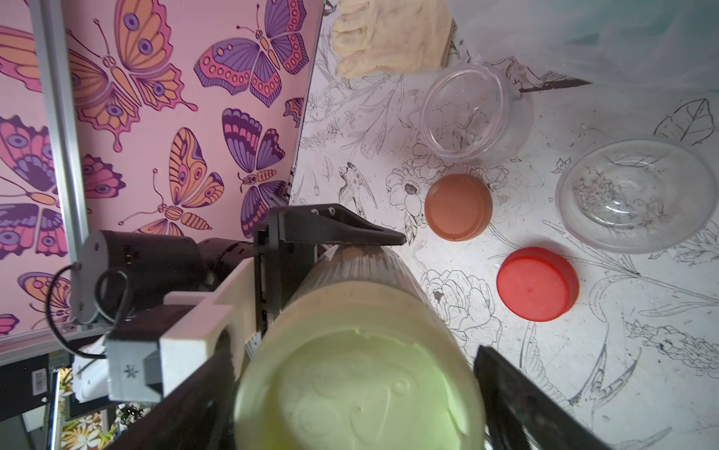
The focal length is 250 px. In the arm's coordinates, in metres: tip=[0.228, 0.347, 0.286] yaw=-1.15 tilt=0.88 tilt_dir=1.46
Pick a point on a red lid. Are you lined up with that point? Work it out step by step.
Red lid: pixel (537, 282)
Where the gripper would land, going straight down: (354, 365)
Error right in the picture ≈ 0.010 m
Error up in the picture ≈ -0.017 m (measured parallel to the ground, though from here the point appears above the landing spot)
Picture right, in the arm's axes = (cos(yaw), sin(yaw)) = (cos(-1.15), sin(-1.15)) = (0.408, -0.913)
Picture up, in the arm's axes = (-sin(yaw), cos(yaw)) = (0.913, 0.408)
Move = error right * picture right + error up * picture up = 0.010 * (0.408, -0.913) + (-0.017) * (0.913, 0.408) = (-0.011, -0.016) m
New position = tip + move = (0.228, 0.347) + (-0.011, -0.016) = (0.217, 0.331) m
Distance to move = sqrt((-0.011)^2 + (-0.016)^2) = 0.019 m
Lined up (within 0.02 m)? 0.019 < 0.02, so yes
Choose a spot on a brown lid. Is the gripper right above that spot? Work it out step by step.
Brown lid: pixel (458, 203)
Where the gripper would land, going straight down: (354, 365)
Error right in the picture ≈ -0.078 m (measured parallel to the ground, though from here the point appears right of the landing spot)
Error up in the picture ≈ 0.058 m
Picture right, in the arm's axes = (cos(yaw), sin(yaw)) = (cos(-1.15), sin(-1.15)) = (0.408, -0.913)
Picture up, in the arm's axes = (-sin(yaw), cos(yaw)) = (0.913, 0.408)
Move = error right * picture right + error up * picture up = -0.078 * (0.408, -0.913) + 0.058 * (0.913, 0.408) = (0.021, 0.095) m
New position = tip + move = (0.228, 0.347) + (0.021, 0.095) = (0.249, 0.442) m
Distance to move = sqrt(0.021^2 + 0.095^2) = 0.097 m
Lined up (within 0.02 m)? 0.097 >= 0.02, so no
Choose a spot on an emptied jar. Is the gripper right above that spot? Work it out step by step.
Emptied jar: pixel (475, 119)
Where the gripper would land, going straight down: (354, 365)
Error right in the picture ≈ -0.028 m (measured parallel to the ground, though from here the point appears right of the landing spot)
Error up in the picture ≈ 0.128 m
Picture right, in the arm's axes = (cos(yaw), sin(yaw)) = (cos(-1.15), sin(-1.15)) = (0.408, -0.913)
Picture up, in the arm's axes = (-sin(yaw), cos(yaw)) = (0.913, 0.408)
Move = error right * picture right + error up * picture up = -0.028 * (0.408, -0.913) + 0.128 * (0.913, 0.408) = (0.105, 0.078) m
New position = tip + move = (0.228, 0.347) + (0.105, 0.078) = (0.333, 0.425) m
Distance to move = sqrt(0.105^2 + 0.078^2) = 0.131 m
Lined up (within 0.02 m)? 0.131 >= 0.02, so no
